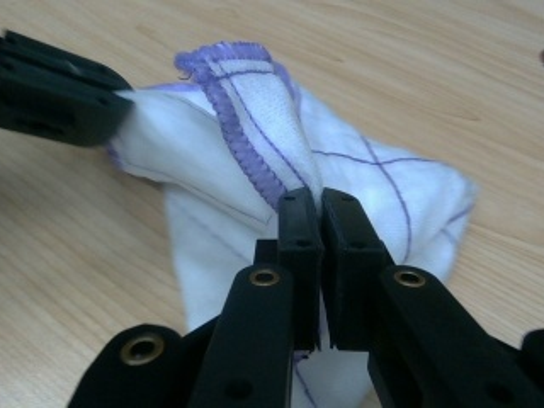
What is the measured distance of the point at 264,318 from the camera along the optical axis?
6.1 cm

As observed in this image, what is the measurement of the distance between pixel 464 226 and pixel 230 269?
11.8 centimetres

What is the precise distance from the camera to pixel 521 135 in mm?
225

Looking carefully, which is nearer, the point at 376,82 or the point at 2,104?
the point at 2,104

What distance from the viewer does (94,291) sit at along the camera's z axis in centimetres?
16.2

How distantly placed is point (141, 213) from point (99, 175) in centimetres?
3.5

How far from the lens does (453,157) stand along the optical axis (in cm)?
21.2

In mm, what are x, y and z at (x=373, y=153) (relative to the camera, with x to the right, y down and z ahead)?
(50, -25, 182)

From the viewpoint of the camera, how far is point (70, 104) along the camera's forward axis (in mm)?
129

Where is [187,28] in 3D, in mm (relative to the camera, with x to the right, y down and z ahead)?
(-63, -131, 275)

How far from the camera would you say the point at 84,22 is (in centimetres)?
27.4

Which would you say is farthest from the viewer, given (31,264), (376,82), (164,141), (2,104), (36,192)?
(376,82)

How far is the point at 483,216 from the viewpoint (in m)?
0.19

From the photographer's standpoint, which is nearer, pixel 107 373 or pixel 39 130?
pixel 107 373

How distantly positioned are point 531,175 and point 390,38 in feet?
0.47

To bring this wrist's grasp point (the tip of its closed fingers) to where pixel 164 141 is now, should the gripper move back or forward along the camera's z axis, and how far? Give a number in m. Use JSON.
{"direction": "forward", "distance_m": 0.029}

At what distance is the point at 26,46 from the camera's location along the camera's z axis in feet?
0.43

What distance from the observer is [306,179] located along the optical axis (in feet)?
0.39

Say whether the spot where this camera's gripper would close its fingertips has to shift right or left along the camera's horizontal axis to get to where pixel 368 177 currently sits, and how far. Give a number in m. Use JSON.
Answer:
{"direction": "right", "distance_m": 0.032}

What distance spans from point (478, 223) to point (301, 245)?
146mm

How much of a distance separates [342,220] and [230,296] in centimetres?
3.6

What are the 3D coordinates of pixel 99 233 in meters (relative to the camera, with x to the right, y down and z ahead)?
(-0.083, 0.014, 0.178)

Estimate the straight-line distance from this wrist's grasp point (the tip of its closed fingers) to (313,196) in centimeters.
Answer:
0.9

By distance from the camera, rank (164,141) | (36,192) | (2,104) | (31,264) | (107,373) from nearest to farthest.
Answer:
(107,373), (2,104), (164,141), (31,264), (36,192)

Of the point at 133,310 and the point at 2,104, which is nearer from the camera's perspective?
the point at 2,104

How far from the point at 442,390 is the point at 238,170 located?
0.11m

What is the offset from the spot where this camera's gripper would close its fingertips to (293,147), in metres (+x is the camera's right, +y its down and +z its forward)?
(-0.003, -0.026, 0.014)
